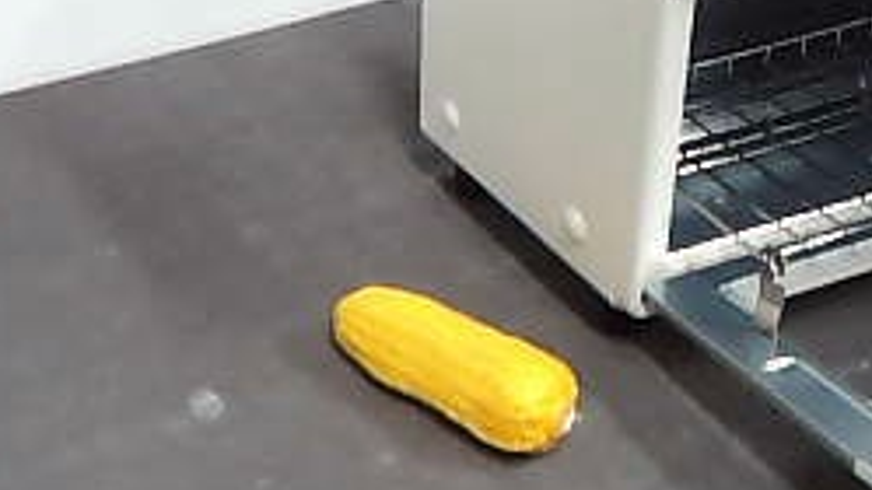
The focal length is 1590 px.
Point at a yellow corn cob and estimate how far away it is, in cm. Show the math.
Location: (425, 351)
Opposite edges: (432, 408), (475, 320)
Size in the image = sqrt((475 - 432)^2 + (408 - 320)^2) = 98 px
Real size: about 4.3 cm
Depth = focal length * real size / size in the image = 1590 * 4.3 / 98 = 69.8 cm
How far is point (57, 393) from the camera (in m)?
0.726
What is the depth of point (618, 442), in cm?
69.0
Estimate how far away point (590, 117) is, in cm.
71.1
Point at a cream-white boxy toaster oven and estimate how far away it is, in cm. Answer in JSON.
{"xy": [831, 47], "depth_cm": 89.0}
